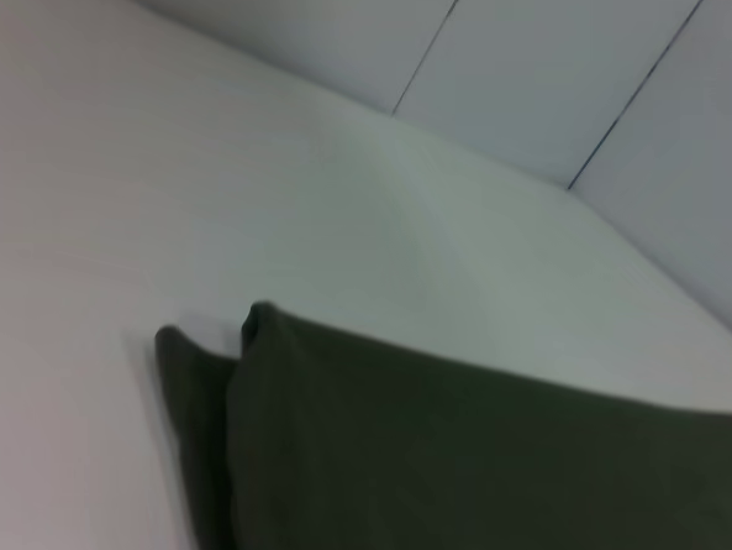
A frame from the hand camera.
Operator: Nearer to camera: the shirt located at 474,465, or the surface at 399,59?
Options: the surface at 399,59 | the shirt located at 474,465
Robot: the shirt located at 474,465
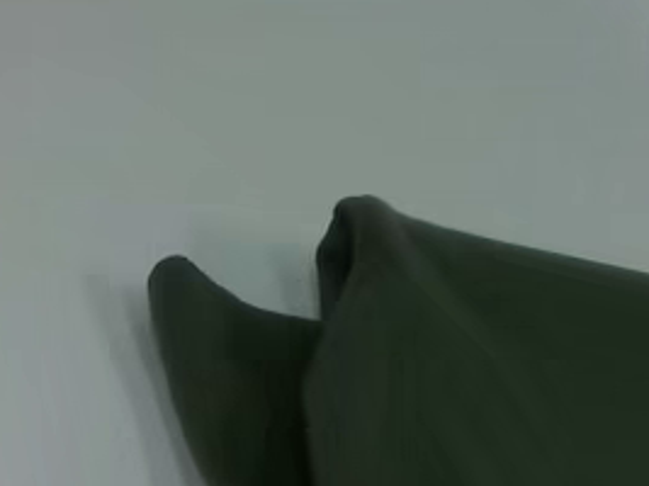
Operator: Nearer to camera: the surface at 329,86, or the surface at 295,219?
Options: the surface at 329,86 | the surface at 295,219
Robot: the surface at 295,219
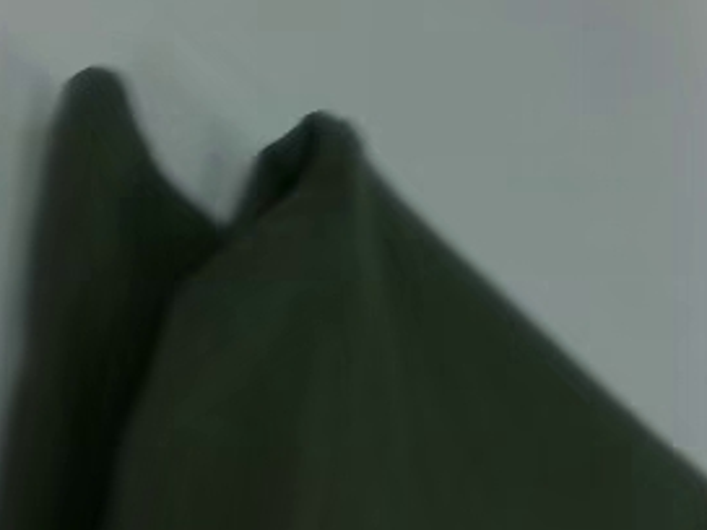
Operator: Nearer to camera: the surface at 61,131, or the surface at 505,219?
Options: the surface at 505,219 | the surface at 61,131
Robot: the surface at 61,131
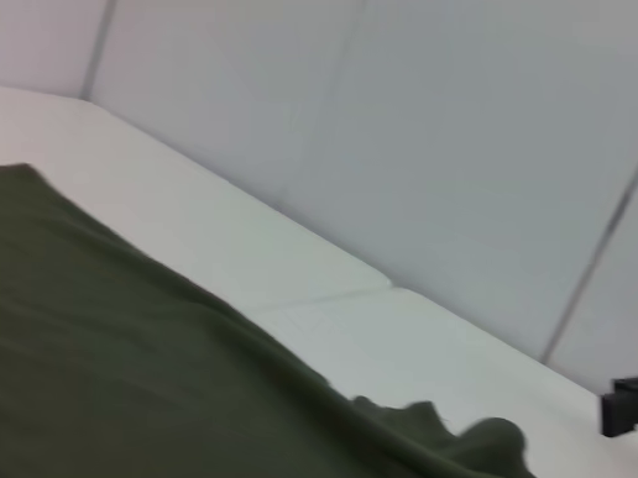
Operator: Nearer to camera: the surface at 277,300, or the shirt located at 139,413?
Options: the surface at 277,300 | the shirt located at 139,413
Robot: the shirt located at 139,413
